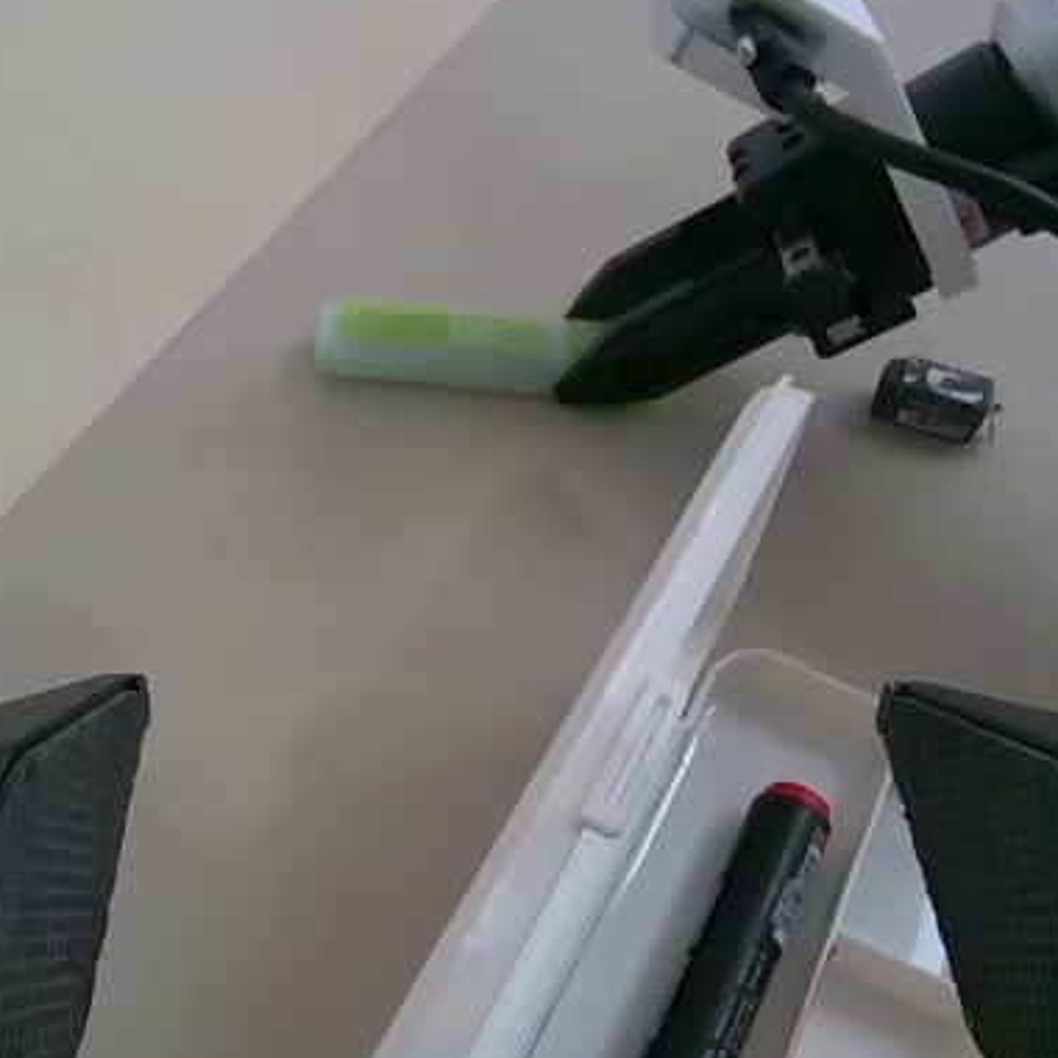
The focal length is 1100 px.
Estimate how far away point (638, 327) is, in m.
0.303
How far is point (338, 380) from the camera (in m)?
0.332
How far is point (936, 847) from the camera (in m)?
0.093
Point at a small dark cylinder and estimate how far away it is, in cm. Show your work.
Position in the image: (934, 396)
Edge pixels: (879, 385), (992, 416)
Size in the image = √((992 − 879)² + (416 − 385)²) = 117 px
Physical size ≈ 3.2 cm
Distance = focal length × physical size / size in the image = 1100 × 3.2 / 117 = 30.1 cm
